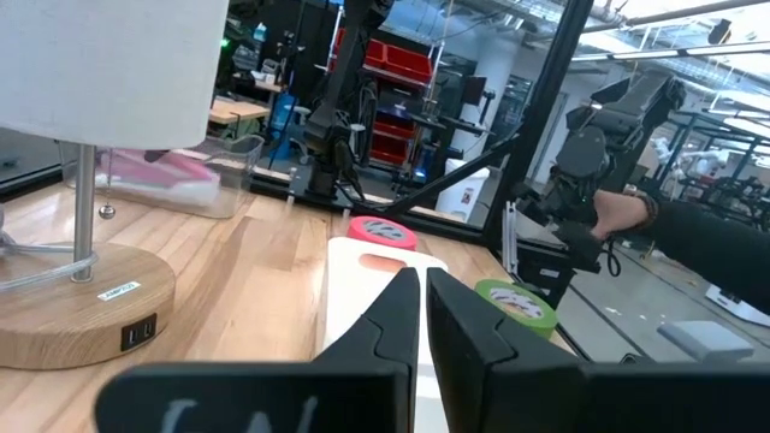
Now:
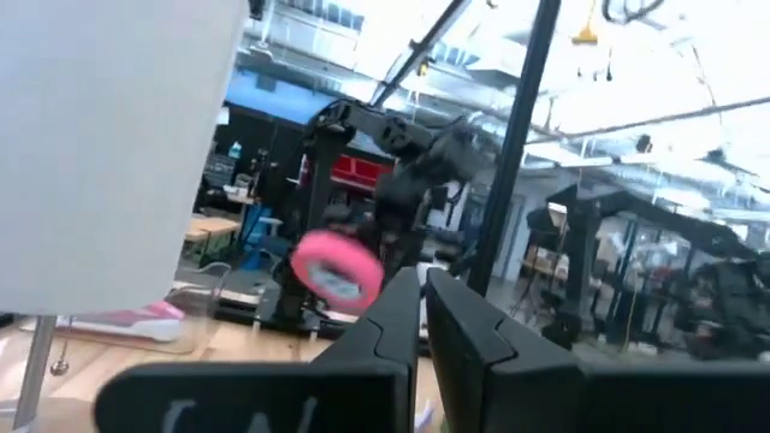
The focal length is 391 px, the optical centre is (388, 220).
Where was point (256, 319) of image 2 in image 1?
[290, 193]
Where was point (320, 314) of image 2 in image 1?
[352, 194]
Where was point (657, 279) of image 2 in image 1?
[699, 186]
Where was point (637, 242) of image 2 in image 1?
[683, 149]
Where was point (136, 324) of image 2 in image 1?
[175, 186]
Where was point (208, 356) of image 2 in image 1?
[246, 224]
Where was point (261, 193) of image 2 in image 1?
[289, 80]
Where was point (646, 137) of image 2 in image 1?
[725, 23]
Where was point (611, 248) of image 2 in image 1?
[654, 153]
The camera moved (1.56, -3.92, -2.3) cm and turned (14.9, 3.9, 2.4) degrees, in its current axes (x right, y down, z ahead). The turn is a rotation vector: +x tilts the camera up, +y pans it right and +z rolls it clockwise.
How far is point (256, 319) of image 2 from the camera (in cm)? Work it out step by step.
Same point in image 1: (290, 193)
Lens distortion: small
Without the rotation = (290, 193) rotated by (-14.9, -3.9, -2.4) degrees = (260, 301)
Disparity in y = 301 - 319 = -18 px
Pixels from centre = 301 - 220 = 81 px
Depth = (focal length * move down - pixels from centre * move ahead) / disparity = (391 * (-3.92) - 81 * (-2.3)) / (-18) = (-1532.72 - (-186.3)) / (-18) = -1346.42 / (-18) = 74.8 cm
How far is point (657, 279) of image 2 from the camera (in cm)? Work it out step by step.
Same point in image 1: (699, 186)
Lens distortion: small
Without the rotation = (699, 186) rotated by (-14.9, -3.9, -2.4) degrees = (660, 276)
Disparity in x = 660 - 657 = 3 px, too small to triangulate
Depth by eye ~ 436.0 cm
